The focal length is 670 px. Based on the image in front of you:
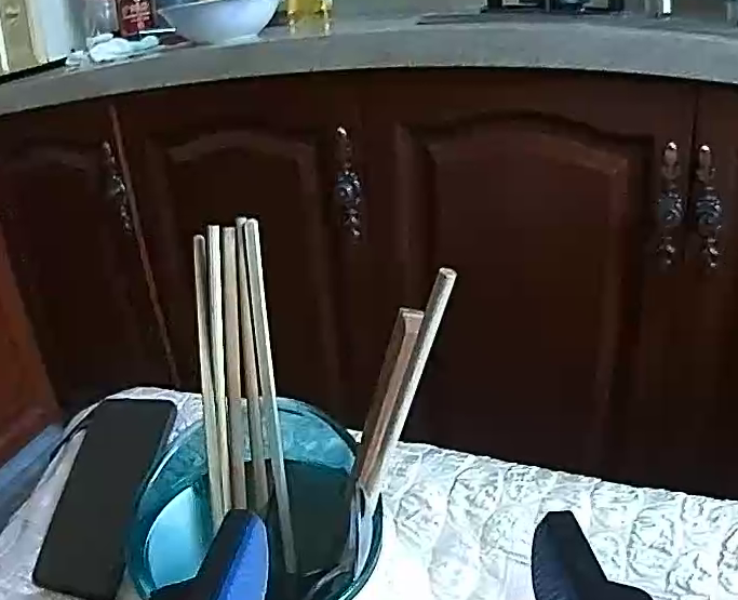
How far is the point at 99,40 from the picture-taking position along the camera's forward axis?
106.1cm

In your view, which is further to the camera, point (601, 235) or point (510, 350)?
point (510, 350)

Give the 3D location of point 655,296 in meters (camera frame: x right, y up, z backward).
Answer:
(0.350, 0.009, -0.766)

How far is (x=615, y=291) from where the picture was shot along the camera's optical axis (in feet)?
2.576

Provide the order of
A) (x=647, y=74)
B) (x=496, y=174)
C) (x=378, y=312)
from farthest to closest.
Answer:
(x=378, y=312)
(x=496, y=174)
(x=647, y=74)

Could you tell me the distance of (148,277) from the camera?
107.5 cm

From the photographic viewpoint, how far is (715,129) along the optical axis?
0.648 metres

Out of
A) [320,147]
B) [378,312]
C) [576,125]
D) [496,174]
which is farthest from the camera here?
[378,312]

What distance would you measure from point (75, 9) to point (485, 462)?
1.324 metres

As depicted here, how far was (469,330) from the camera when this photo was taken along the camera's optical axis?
895 mm

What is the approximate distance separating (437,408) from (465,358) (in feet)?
0.338

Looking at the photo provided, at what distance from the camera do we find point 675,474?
2.831 feet

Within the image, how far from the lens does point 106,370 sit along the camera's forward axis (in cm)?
124.5

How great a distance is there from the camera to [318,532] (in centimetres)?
32.2

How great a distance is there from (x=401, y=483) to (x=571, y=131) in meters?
0.491

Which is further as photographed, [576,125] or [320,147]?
[320,147]

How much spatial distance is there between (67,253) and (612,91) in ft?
3.090

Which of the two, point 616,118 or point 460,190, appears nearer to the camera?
point 616,118

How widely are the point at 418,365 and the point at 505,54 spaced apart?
549 millimetres

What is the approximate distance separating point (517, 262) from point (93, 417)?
539 mm

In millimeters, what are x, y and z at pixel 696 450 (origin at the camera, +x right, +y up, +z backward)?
(455, -202, -832)

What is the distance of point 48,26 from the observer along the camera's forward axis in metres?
1.202

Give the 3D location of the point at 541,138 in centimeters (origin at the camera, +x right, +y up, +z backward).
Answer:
(19.8, 18.9, -74.0)
